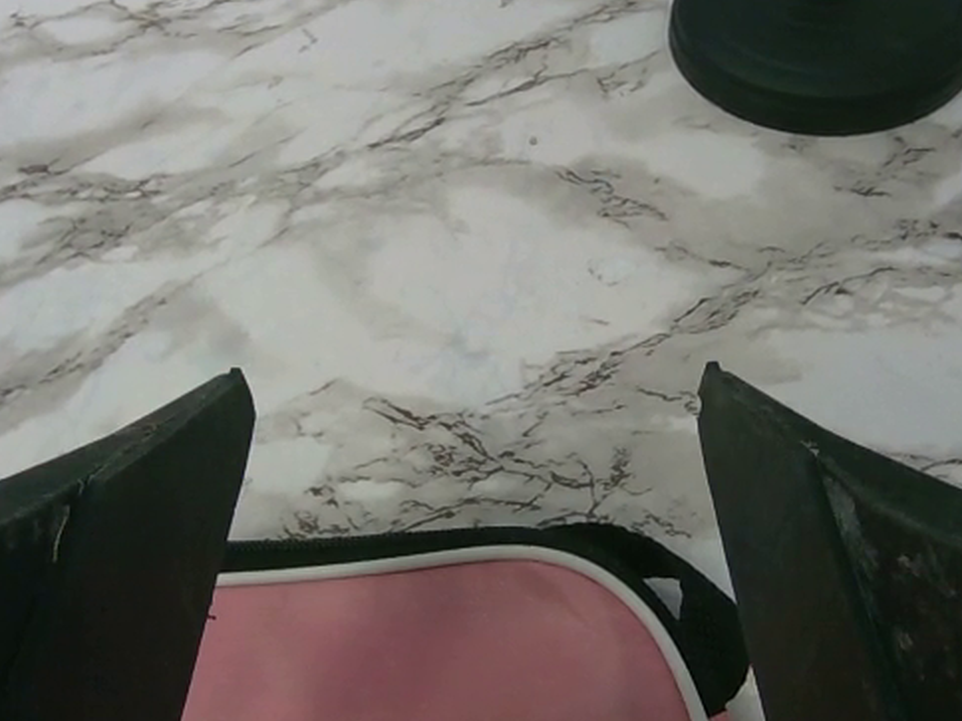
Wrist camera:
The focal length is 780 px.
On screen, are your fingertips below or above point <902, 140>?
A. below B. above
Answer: A
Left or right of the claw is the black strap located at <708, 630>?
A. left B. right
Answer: B
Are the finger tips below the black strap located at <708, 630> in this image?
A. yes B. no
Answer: B
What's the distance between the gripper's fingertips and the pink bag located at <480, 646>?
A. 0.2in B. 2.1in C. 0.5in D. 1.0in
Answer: B
